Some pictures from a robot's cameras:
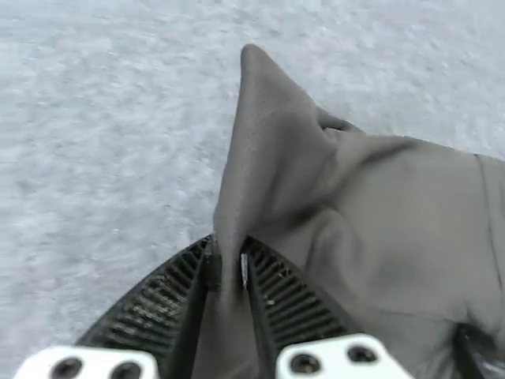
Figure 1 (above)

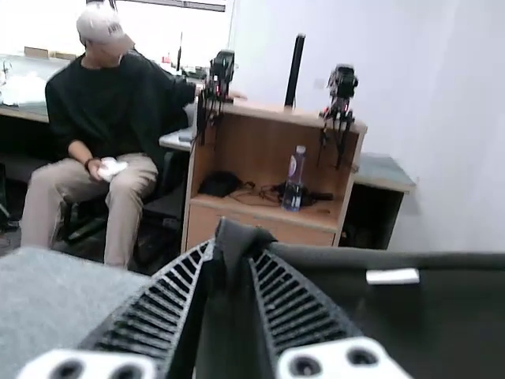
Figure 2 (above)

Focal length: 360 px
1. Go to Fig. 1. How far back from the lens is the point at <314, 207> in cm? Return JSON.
{"estimate_cm": 18.5}
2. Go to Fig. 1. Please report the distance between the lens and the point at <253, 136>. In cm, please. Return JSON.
{"estimate_cm": 13.6}
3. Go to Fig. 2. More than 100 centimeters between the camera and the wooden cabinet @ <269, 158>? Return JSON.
{"estimate": true}
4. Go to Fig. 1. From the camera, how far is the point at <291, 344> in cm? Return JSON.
{"estimate_cm": 7.7}
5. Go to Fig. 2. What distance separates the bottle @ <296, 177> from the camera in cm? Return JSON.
{"estimate_cm": 121.1}
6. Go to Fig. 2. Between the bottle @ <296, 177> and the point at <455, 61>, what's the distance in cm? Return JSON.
{"estimate_cm": 80.2}
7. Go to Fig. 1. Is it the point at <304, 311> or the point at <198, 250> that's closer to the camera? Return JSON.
{"estimate": "point at <304, 311>"}
